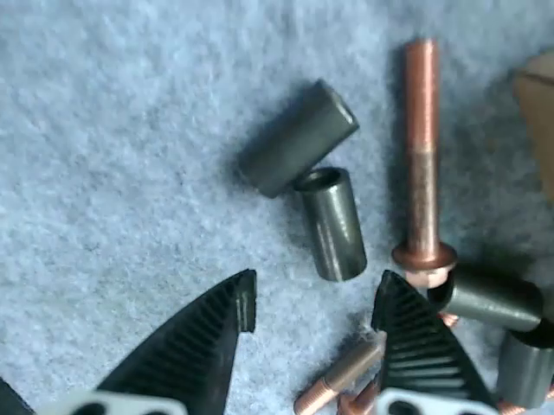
How far into the scene is the point at column 360, row 279, counting from the camera (inches)?
Answer: roughly 5.7 in
How far into the scene is the point at column 527, row 249, counting from the camera (inches)?
Answer: roughly 5.4 in
How far into the scene is the point at column 338, row 160, counting from the camera (inches)?
Answer: roughly 4.9 in
How far into the scene is the point at column 293, row 185, counting from the camera (inches)?
Answer: roughly 4.8 in
